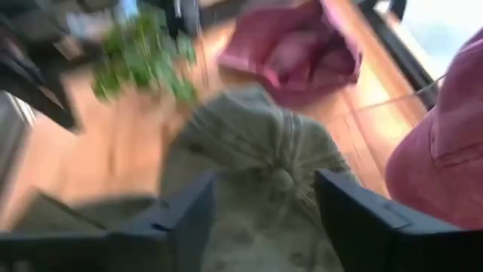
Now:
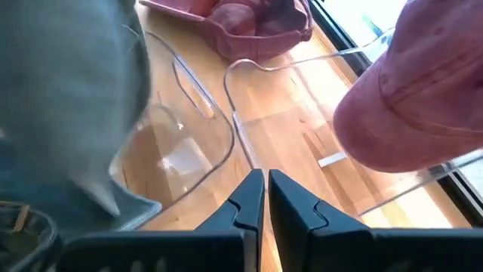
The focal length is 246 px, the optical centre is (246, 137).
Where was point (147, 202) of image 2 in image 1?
hidden
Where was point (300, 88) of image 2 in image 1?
[354, 129]
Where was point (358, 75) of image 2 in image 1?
[431, 111]
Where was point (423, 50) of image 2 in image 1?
[468, 117]
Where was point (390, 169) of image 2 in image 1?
hidden
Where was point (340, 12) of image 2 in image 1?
[419, 32]
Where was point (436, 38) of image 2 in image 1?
[481, 106]
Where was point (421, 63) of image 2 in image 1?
[465, 132]
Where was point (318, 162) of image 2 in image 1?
hidden
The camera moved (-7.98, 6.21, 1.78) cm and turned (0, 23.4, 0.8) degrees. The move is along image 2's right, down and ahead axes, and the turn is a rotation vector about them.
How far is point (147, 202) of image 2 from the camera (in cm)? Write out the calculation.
Match in image 1: hidden, so can't triangulate
Estimated depth ~ 24.3 cm
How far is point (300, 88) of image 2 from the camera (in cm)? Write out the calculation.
Match in image 1: (354, 129)
Lens distortion: small
Corrected for the turn = (354, 129) rotated by (0, -23.4, -0.8) degrees = (247, 129)
Shift in x = 247 - 300 = -53 px
Pixels from centre = 247 - 246 = 1 px
Depth = (focal length * move right - pixels from centre * move ahead) / shift = (246 * (-7.98) - 1 * 1.78) / (-53) = (-1963.08 - 1.78) / (-53) = -1964.86 / (-53) = 37.1 cm
